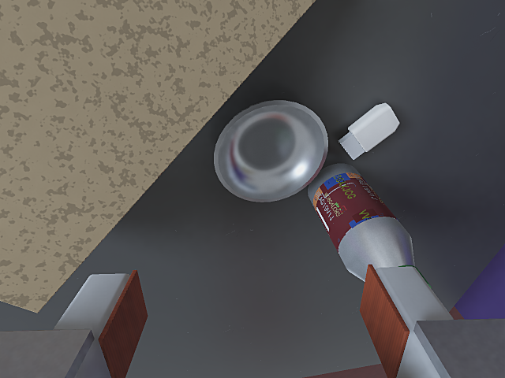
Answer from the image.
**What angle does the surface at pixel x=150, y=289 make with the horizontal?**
0°

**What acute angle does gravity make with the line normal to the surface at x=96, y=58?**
23°

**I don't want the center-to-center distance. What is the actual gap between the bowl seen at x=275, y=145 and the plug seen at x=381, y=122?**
19mm

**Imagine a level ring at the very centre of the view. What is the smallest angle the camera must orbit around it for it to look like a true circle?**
39°

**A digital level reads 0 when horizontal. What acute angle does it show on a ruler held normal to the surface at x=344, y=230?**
0°

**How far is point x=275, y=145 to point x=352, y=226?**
82mm

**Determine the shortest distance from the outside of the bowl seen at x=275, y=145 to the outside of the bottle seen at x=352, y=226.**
15mm

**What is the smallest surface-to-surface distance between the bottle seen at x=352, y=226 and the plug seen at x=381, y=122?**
9mm

